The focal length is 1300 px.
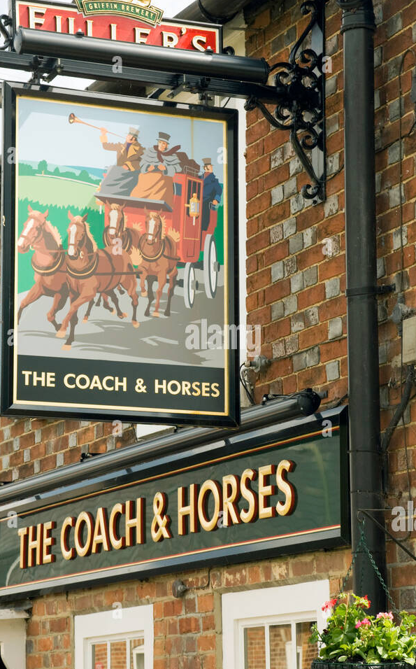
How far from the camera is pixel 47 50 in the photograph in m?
6.21

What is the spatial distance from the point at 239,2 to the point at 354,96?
1.53m

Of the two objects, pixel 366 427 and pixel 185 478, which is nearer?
pixel 366 427

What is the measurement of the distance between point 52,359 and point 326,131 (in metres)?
1.85

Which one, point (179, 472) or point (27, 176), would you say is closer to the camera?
point (27, 176)

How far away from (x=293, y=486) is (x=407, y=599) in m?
1.00

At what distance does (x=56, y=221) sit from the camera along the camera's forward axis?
6.29 m

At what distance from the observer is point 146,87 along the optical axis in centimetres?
851

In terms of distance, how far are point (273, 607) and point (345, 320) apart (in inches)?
60.6

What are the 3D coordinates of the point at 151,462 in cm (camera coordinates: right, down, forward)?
(-35, 78, 792)

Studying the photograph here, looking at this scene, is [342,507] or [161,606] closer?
[342,507]

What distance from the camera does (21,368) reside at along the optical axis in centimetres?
607

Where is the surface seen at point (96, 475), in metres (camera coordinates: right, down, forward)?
(-0.74, 0.93, 8.62)

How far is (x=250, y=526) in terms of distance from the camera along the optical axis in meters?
6.79

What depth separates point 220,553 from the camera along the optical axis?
7.02 m

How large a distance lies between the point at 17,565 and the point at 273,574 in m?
3.63

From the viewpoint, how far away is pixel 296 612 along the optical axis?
21.4ft

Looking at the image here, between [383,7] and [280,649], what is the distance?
325 centimetres

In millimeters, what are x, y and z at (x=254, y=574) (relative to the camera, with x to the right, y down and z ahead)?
(243, 1264, 6824)

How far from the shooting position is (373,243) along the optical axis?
606 centimetres

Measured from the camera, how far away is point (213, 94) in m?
6.77
